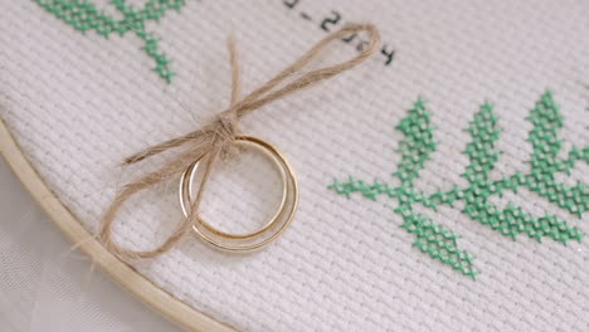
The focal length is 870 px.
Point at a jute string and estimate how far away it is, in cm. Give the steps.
Location: (225, 135)
Endpoints: (102, 240), (369, 24)
Size in the image = √((369 − 102)² + (240 − 24)²) = 343 px
Physical size ≈ 6.0 cm
Depth = focal length × physical size ÷ size in the image = 870 × 6.0 ÷ 343 = 15.2 cm
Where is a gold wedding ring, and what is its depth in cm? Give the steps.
Location: (268, 226)
Endpoints: (194, 232), (295, 179)
Size in the image = √((295 − 194)² + (232 − 179)²) = 114 px
Physical size ≈ 2.0 cm
Depth = focal length × physical size ÷ size in the image = 870 × 2.0 ÷ 114 = 15.3 cm
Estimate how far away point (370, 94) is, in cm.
16.0
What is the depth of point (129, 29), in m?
0.163
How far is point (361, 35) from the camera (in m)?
0.163
